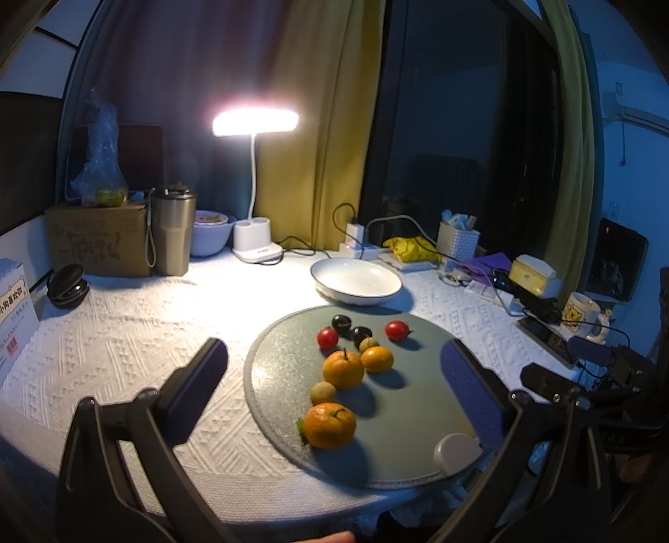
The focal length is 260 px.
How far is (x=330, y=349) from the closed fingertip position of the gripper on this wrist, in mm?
198

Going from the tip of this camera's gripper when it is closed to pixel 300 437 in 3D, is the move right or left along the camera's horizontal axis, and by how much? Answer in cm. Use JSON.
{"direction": "left", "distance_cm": 2.9}

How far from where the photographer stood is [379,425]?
0.21m

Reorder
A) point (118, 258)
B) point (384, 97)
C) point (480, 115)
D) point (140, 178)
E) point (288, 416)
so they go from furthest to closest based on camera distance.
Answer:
point (480, 115), point (384, 97), point (140, 178), point (118, 258), point (288, 416)

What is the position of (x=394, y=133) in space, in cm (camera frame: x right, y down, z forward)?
(18.4, -40.4, 66.8)

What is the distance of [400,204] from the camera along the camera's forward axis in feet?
2.55

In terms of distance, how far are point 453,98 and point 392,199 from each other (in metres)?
0.47

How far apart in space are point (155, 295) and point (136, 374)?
17.4 centimetres

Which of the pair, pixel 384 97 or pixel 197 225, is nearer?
pixel 197 225

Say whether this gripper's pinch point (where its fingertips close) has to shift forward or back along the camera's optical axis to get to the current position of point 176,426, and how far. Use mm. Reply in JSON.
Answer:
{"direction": "back", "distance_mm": 72}

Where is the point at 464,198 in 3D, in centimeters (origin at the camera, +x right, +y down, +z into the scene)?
(52.0, -28.0, 89.0)

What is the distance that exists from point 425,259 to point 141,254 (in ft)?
2.13

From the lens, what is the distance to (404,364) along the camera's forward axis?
0.30 metres

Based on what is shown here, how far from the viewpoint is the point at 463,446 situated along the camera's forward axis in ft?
0.58

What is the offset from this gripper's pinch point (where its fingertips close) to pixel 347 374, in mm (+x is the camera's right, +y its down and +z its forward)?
(15, 71, 111)

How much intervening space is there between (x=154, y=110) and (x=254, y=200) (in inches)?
14.07

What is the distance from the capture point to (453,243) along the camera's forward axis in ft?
2.18

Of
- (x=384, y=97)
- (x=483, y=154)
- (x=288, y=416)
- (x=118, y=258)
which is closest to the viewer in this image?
(x=288, y=416)

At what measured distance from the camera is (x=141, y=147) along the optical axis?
412 millimetres

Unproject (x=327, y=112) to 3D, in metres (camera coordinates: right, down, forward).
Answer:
(-0.012, -0.367, 0.520)

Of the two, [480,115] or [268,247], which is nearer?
[268,247]

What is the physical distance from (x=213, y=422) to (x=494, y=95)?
1.35m

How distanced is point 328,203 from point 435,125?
48.3 centimetres

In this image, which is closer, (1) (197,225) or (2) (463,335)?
(2) (463,335)

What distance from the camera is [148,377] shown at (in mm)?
205

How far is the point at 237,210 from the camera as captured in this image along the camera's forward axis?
0.56 metres

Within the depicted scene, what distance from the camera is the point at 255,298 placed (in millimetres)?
408
